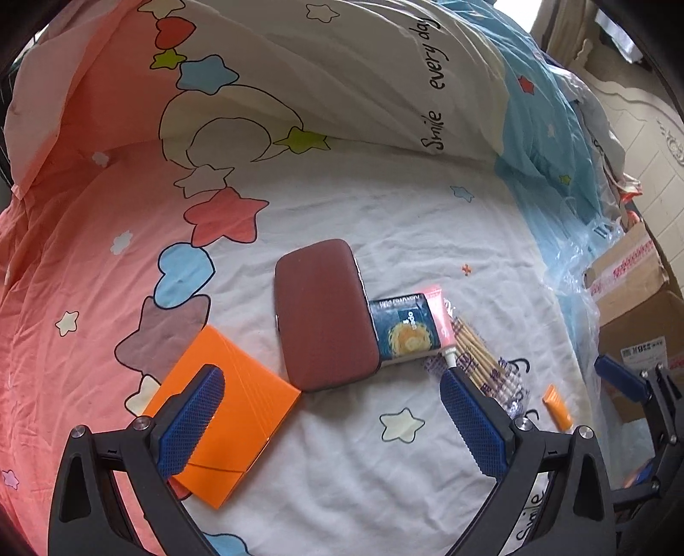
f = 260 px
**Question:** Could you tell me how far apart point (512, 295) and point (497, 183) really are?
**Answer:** It's about 20.5 centimetres.

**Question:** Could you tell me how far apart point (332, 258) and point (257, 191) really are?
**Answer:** It's about 12.3 centimetres.

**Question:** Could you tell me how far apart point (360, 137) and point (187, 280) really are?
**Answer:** It's about 25.9 centimetres.

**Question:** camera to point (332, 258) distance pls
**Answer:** It's roughly 19.0 centimetres from the lens.

